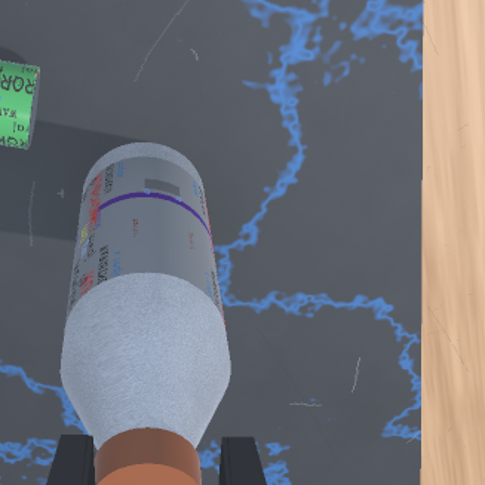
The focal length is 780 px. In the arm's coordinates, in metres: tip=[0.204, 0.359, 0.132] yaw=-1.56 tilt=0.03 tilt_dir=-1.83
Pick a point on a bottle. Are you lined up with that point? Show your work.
Bottle: pixel (144, 335)
Where the gripper would land: (146, 90)
Error right in the image ≈ -0.002 m
Error up in the image ≈ -0.028 m
Image right, in the arm's axes = (cos(yaw), sin(yaw)) = (cos(-1.56), sin(-1.56)) = (0.011, -1.000)
Image up, in the arm's axes = (-sin(yaw), cos(yaw)) = (1.000, 0.011)
Move = error right × image right + error up × image up = -0.002 × (0.011, -1.000) + (-0.028) × (1.000, 0.011) = (-0.028, 0.002) m
New position = tip + move = (0.204, 0.359) + (-0.028, 0.002) = (0.176, 0.361) m
Distance to move = √((-0.028)² + 0.002²) = 0.028 m
Lined up (within 0.02 m)? 0.028 ≥ 0.02, so no
